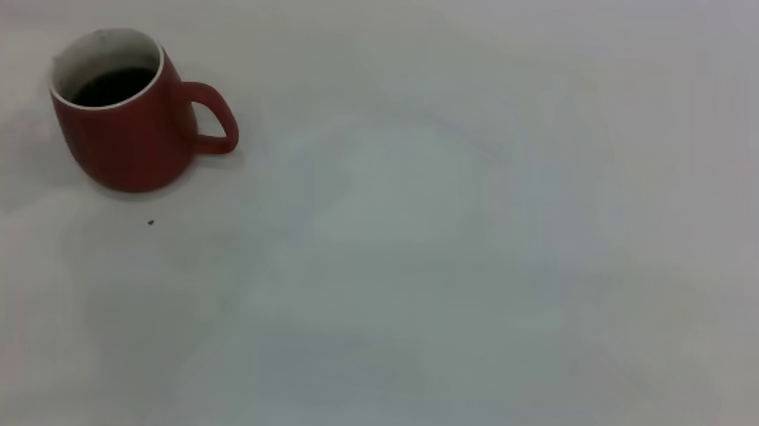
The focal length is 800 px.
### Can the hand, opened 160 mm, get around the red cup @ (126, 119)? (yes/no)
Yes

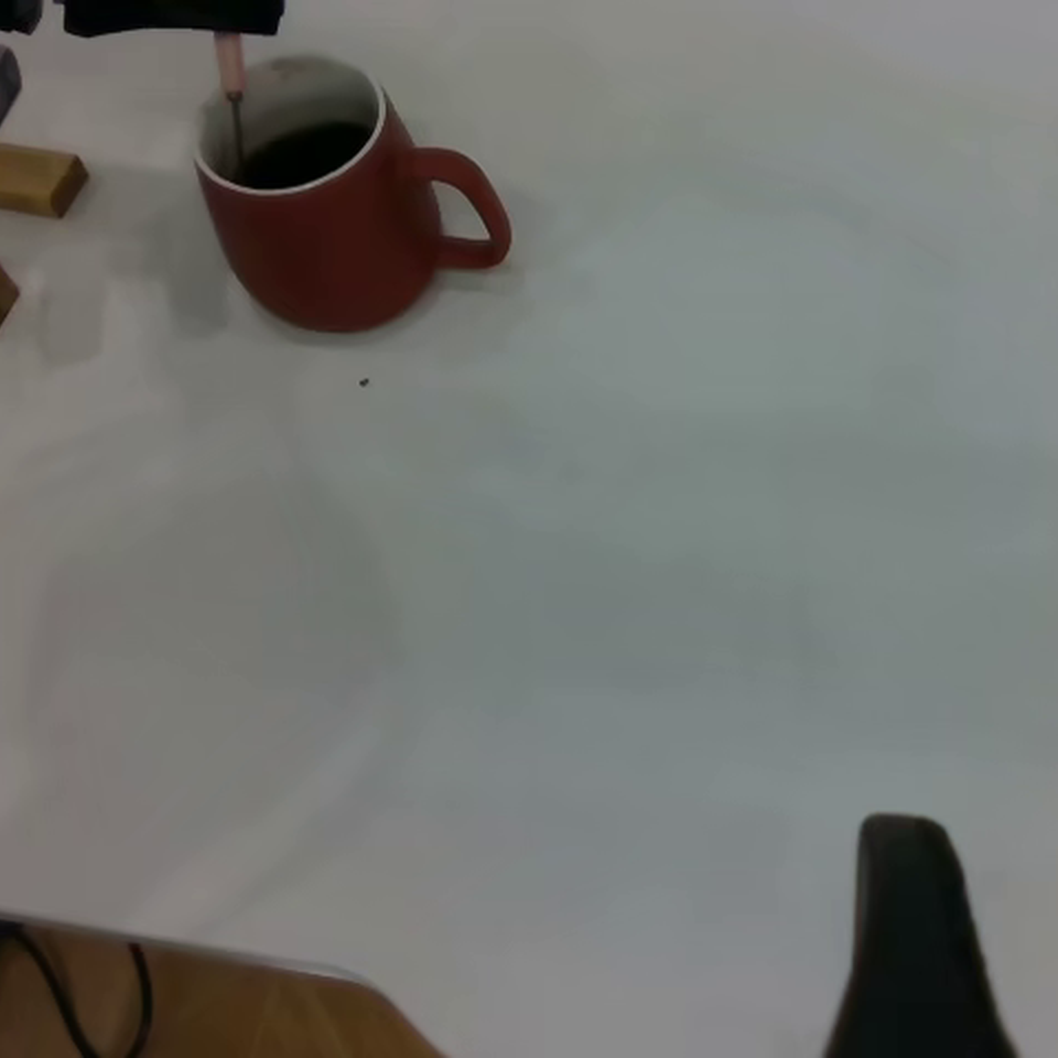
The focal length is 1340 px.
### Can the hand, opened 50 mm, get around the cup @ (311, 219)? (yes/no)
No

